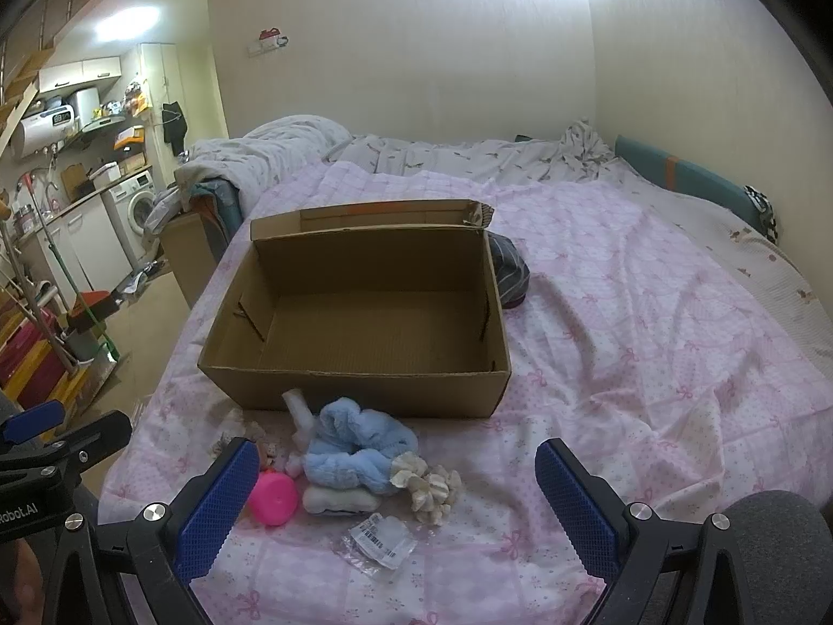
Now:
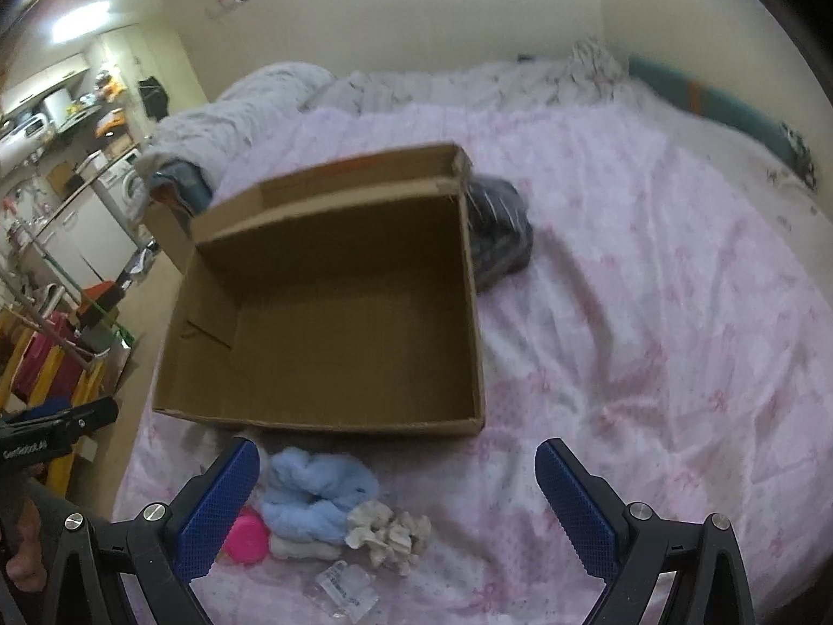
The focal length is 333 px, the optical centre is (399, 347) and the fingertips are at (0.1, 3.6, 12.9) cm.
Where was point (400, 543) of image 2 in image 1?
[439, 487]
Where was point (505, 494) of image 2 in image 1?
[521, 450]
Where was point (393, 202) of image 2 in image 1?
[426, 230]
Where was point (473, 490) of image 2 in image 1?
[494, 450]
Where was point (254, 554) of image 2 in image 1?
[282, 512]
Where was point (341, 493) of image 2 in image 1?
[385, 443]
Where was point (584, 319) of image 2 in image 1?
[571, 338]
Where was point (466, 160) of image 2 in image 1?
[486, 209]
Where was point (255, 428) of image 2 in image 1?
[299, 387]
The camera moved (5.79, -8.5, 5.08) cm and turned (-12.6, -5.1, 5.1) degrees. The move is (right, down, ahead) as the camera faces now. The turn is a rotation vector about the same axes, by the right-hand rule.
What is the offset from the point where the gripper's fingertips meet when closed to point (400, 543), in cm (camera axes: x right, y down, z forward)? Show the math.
In image 1: (439, 487)
Lens distortion: too large to triangulate
Estimated depth ≈ 19.9 cm
Right of the camera ≈ 0.0 cm
Down from the camera ≈ 13.4 cm
Offset = (right, down, depth) - fingertips = (0.0, 13.4, 19.9) - (0.1, 3.6, 12.9) = (-0.1, 9.8, 7.0) cm
Between the fingers? no
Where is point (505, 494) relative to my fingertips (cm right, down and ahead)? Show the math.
In image 1: (521, 450)
Lens distortion: large, but it has little effect on this depth
With the camera's turn undone = (521, 450) rotated by (12.6, 5.1, -5.1) degrees = (556, 364)
Parallax in y = 364 - 494 = -130 px
Pixels from centre = 364 - 347 = 17 px
Depth = (focal length * move down - pixels from centre * move ahead) / parallax = (333 * (-8.5) - 17 * 5.08) / (-130) = (-2830.5 - 86.36) / (-130) = -2916.86 / (-130) = 22.4 cm
Right of the camera ≈ 8.0 cm
Down from the camera ≈ 11.1 cm
Offset = (right, down, depth) - fingertips = (8.0, 11.1, 22.4) - (0.1, 3.6, 12.9) = (7.9, 7.5, 9.5) cm
Between the fingers? no
